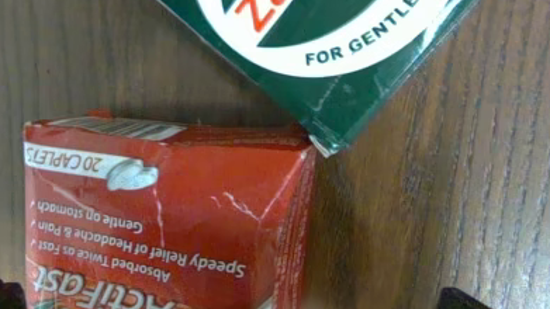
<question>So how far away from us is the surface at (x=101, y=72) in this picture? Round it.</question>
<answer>14 centimeters</answer>
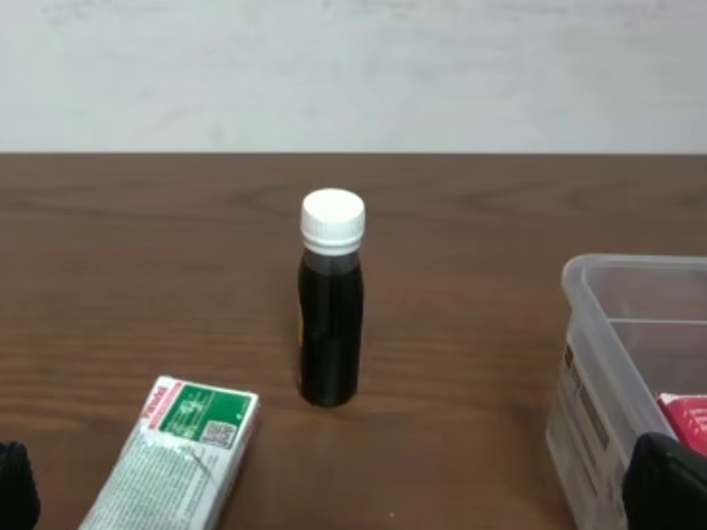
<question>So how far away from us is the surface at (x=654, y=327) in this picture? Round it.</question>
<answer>30 centimeters</answer>
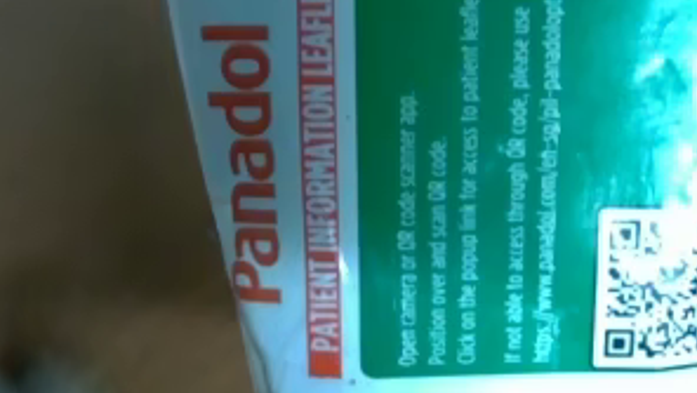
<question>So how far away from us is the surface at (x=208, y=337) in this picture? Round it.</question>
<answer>33 centimeters</answer>
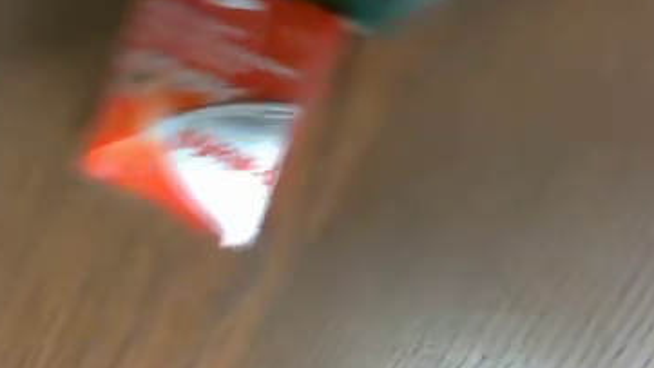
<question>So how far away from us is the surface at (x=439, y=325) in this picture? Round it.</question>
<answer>24 centimeters</answer>
